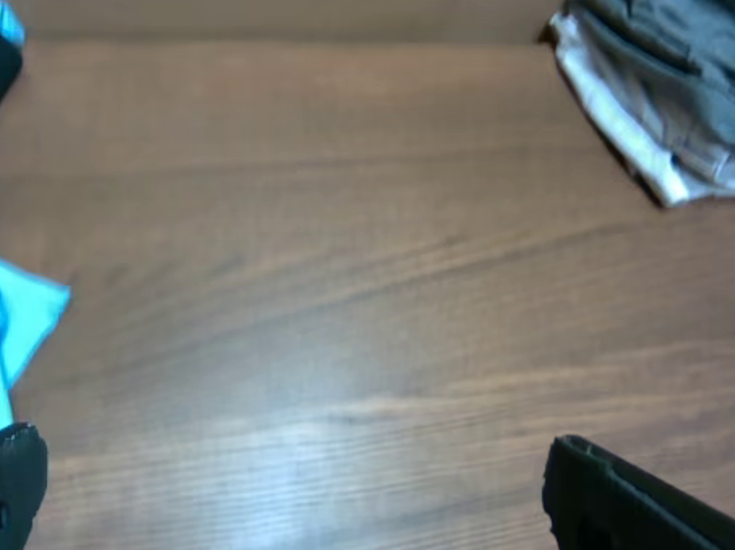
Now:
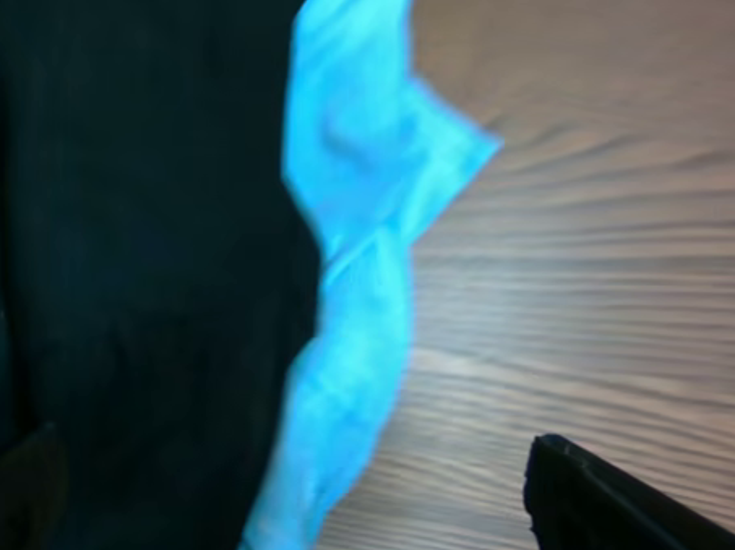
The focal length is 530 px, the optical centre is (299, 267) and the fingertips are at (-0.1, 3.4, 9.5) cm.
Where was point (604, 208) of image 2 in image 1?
[165, 316]
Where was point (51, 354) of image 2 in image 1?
out of view
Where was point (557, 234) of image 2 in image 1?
[133, 344]
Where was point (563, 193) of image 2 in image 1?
[132, 313]
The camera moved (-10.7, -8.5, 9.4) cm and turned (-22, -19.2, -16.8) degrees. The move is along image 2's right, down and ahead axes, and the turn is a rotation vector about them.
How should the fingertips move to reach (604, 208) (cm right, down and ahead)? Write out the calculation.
In image 1: (165, 316)
Lens distortion: small
Without the rotation = (165, 316) rotated by (22, 19.2, 16.8) degrees = (365, 94)
Parallax in x = 365 − 604 = -239 px
Pixels from centre = 365 − 299 = 66 px
Depth = (focal length × move right − pixels from centre × move ahead) ÷ parallax = (530 × (-10.7) − 66 × 9.4) ÷ (-239) = (-5671 − 620.4) ÷ (-239) = -6291.4 ÷ (-239) = 26.3 cm
Right of the camera ≈ 15.3 cm
Down from the camera ≈ -3.0 cm
From the fingertips = (right, down, depth) − fingertips = (15.3, -3.0, 26.3) − (-0.1, 3.4, 9.5) = (15.4, -6.4, 16.8) cm
Would closing now pinch that exact spot? no
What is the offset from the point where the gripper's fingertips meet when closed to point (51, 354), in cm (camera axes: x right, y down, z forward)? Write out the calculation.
In image 1: out of view, so can't triangulate
Estimated depth ≈ 23.0 cm
Right of the camera = (x − centre x) × depth ÷ focal length = (51 − 299) × 23.0 ÷ 530 = -10.8 cm
Down from the camera = (y − centre y) × depth ÷ focal length = (354 − 267) × 23.0 ÷ 530 = 3.8 cm
From the fingertips = (right, down, depth) − fingertips = (-10.8, 3.8, 23.0) − (-0.1, 3.4, 9.5) = (-10.7, 0.4, 13.5) cm
Would closing now pinch that exact spot? no
